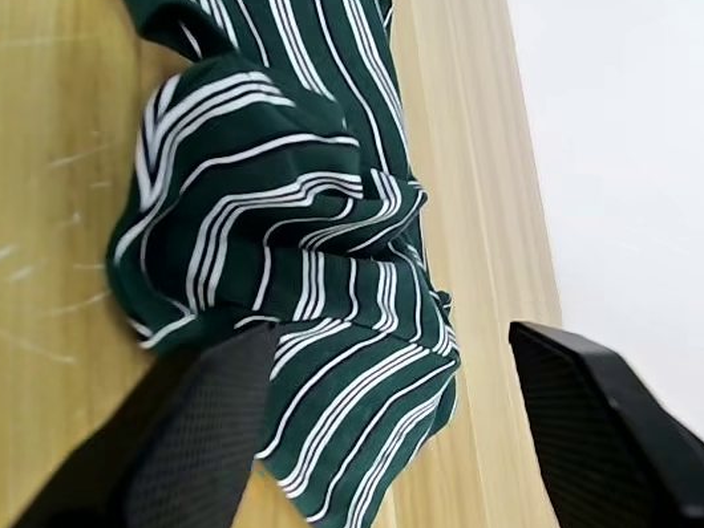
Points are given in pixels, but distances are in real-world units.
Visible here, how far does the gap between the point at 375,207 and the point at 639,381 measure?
0.374 feet

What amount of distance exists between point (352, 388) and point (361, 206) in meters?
0.074

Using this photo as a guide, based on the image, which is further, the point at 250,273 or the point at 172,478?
the point at 250,273

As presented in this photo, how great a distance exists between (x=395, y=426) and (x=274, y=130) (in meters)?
0.137

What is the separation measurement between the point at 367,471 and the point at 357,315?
6.8 cm

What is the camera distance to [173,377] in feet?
0.212

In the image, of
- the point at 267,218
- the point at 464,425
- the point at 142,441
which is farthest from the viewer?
the point at 464,425

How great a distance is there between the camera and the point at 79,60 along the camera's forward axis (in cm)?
12.5

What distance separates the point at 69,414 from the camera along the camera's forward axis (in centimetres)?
10.3

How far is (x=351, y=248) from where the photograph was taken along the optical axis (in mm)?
171

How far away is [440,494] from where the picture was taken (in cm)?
24.3

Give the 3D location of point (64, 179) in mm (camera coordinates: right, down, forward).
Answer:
(-79, -23, 114)

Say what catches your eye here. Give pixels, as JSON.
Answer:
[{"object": "bunched T-shirt", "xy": [282, 239]}]

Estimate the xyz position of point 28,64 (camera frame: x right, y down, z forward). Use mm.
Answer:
(-88, -54, 115)

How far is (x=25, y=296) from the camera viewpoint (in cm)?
10.3

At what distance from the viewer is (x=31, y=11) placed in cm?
11.9

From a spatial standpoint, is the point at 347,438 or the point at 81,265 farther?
the point at 347,438

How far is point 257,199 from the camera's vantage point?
4.91 inches
